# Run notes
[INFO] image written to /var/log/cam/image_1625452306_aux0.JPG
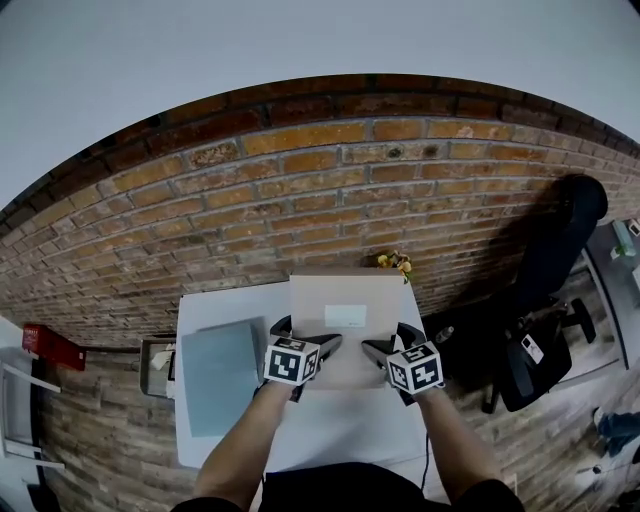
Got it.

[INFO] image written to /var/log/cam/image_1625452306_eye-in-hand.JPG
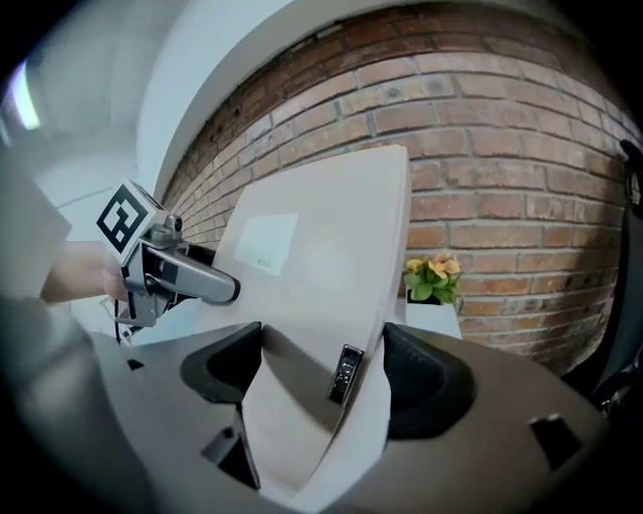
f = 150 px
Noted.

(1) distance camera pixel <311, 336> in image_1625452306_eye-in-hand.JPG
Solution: About 7.1 centimeters.
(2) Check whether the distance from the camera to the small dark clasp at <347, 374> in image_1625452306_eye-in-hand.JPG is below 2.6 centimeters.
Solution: No.
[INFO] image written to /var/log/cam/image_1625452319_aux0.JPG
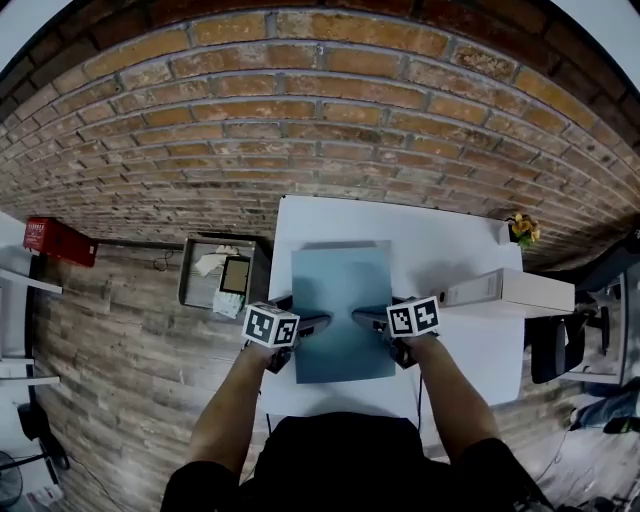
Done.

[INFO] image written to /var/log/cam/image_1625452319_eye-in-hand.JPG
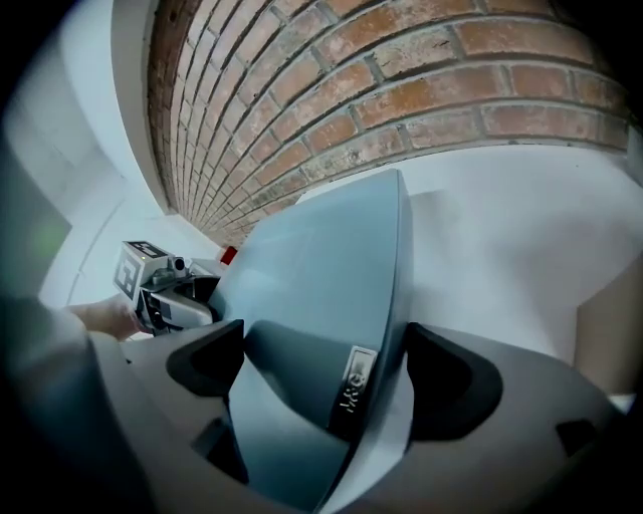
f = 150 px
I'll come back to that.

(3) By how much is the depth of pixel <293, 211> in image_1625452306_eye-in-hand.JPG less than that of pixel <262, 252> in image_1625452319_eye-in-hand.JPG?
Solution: 5.5 centimeters.
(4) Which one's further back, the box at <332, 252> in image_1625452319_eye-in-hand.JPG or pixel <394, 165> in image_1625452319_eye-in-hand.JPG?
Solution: Pixel <394, 165> in image_1625452319_eye-in-hand.JPG.
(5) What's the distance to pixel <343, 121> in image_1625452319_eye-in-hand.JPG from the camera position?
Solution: About 21.7 centimeters.
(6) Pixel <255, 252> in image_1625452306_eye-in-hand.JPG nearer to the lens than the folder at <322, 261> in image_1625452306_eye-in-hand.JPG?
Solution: No.
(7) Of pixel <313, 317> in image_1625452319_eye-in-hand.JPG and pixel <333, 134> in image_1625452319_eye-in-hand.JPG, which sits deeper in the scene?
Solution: Pixel <333, 134> in image_1625452319_eye-in-hand.JPG.
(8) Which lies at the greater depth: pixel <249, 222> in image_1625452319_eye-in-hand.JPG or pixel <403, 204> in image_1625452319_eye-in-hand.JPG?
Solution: Pixel <249, 222> in image_1625452319_eye-in-hand.JPG.
